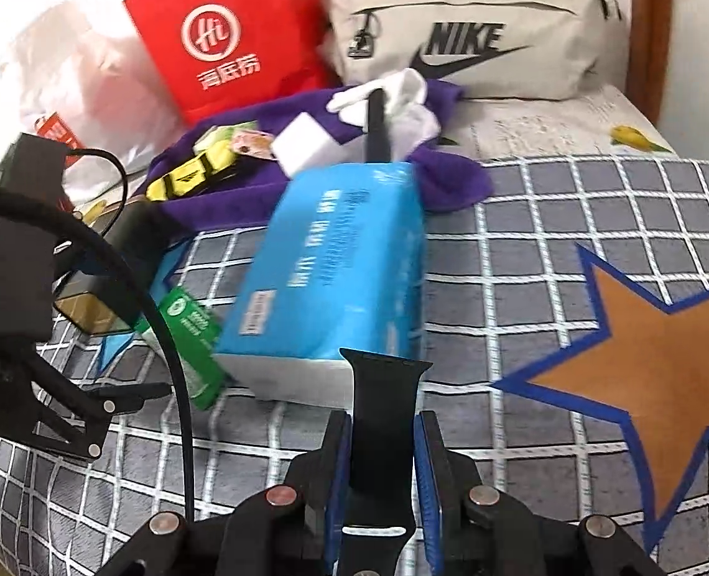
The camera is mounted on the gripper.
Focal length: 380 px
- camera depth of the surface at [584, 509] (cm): 13
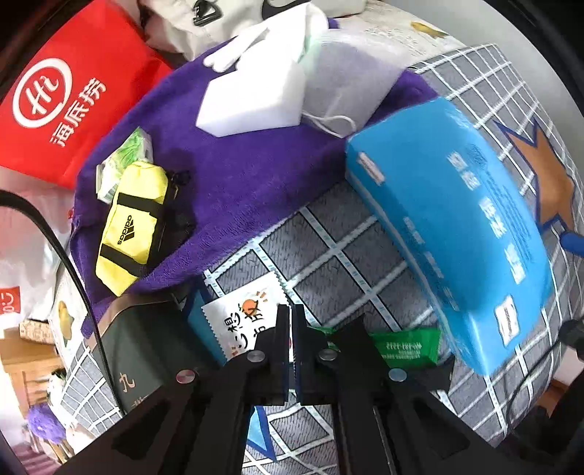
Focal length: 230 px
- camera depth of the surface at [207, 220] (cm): 17
